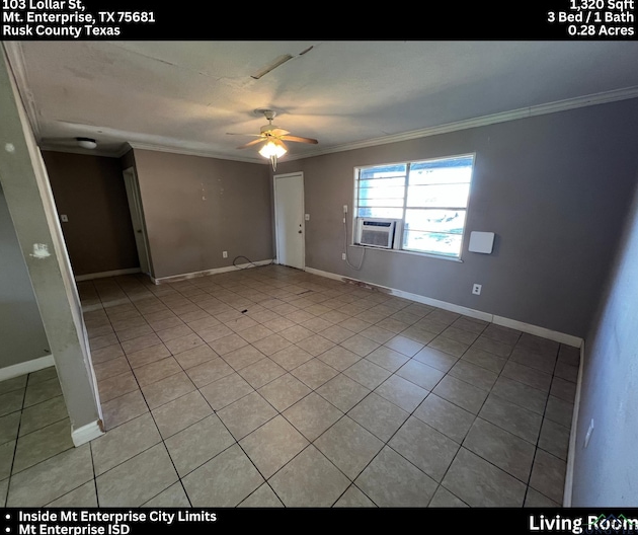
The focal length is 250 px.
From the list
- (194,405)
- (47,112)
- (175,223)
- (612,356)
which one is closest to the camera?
(612,356)

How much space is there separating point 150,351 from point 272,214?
13.2 feet

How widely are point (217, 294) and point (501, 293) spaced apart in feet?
13.3

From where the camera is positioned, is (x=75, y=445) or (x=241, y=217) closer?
(x=75, y=445)

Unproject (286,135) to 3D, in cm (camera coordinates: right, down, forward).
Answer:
(-35, -141, 266)

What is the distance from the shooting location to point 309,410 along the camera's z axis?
184cm

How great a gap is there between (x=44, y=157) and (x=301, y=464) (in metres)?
6.21

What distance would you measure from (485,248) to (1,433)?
14.7ft

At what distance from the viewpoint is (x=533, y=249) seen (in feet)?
8.69

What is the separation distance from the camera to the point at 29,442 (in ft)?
5.29

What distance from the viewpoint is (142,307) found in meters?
3.63

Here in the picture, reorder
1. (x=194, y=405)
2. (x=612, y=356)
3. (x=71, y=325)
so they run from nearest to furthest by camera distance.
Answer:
(x=612, y=356)
(x=71, y=325)
(x=194, y=405)

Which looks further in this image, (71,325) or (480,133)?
(480,133)

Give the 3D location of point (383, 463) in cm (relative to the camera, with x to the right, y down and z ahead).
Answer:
(38, 116, 147)

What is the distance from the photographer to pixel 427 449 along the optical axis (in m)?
1.55

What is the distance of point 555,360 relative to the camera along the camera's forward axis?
2.35 metres

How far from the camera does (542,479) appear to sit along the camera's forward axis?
1.37 meters

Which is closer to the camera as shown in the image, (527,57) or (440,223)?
(527,57)

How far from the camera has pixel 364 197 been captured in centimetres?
418

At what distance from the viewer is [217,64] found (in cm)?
172

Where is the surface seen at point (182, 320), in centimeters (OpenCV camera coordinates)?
(-176, 69, 323)

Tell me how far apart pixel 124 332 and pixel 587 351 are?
15.0ft

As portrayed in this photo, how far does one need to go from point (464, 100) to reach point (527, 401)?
2627 millimetres
